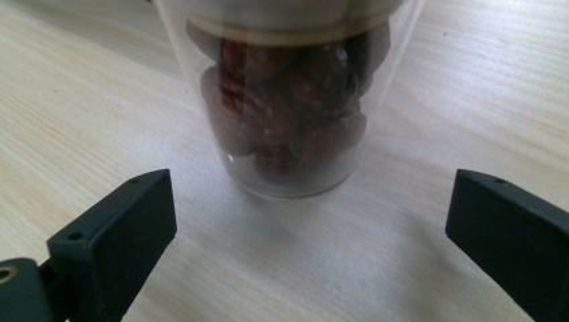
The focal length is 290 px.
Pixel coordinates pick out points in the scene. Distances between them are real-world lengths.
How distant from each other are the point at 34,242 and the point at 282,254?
0.366ft

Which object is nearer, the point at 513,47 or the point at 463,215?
the point at 463,215

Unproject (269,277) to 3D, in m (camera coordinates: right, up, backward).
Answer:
(-0.006, -0.048, -0.120)

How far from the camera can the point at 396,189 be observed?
139 millimetres

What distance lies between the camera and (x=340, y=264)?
0.398 feet

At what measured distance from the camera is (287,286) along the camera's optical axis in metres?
0.118

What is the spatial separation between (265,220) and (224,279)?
1.17 inches

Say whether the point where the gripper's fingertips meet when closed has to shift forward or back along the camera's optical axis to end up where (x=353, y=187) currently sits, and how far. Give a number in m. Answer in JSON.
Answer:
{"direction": "forward", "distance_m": 0.028}

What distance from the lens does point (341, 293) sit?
0.116m

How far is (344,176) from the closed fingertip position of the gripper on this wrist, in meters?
0.032

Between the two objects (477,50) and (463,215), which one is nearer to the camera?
(463,215)

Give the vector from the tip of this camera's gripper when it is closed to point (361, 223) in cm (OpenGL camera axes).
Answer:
(2.6, -2.1, -1.8)

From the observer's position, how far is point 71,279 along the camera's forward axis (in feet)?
0.198

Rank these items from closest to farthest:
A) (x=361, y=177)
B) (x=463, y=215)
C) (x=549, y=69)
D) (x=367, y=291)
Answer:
(x=463, y=215)
(x=367, y=291)
(x=361, y=177)
(x=549, y=69)

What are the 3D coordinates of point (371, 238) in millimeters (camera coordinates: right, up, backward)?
(38, -34, -127)

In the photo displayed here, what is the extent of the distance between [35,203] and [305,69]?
15.0 centimetres

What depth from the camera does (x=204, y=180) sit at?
5.67 inches

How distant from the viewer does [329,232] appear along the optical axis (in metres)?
0.129

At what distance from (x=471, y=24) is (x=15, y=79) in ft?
0.987

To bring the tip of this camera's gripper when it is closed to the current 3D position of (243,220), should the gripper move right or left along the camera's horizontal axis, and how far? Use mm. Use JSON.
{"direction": "left", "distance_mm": 27}

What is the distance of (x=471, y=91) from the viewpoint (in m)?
0.170

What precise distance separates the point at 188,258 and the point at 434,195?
0.378ft

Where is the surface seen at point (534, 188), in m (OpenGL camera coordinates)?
(0.120, -0.013, -0.138)

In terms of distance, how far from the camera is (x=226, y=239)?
12.8 centimetres

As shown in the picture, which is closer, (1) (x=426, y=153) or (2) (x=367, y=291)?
(2) (x=367, y=291)

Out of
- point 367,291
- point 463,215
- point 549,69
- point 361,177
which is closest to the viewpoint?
point 463,215

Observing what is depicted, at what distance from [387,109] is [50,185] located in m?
0.181
